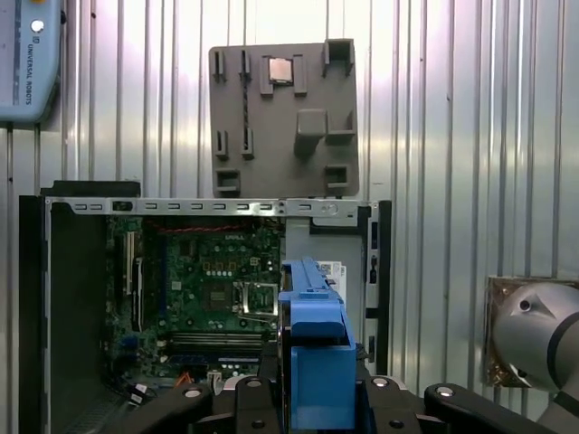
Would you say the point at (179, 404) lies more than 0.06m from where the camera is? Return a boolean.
True
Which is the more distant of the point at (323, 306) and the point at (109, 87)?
The point at (109, 87).
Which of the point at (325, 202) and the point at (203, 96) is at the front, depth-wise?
The point at (325, 202).
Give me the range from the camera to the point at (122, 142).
0.518m.
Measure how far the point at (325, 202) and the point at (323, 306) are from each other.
0.225m.
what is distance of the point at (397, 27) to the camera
0.518m.
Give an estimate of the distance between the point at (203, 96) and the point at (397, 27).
0.300m.
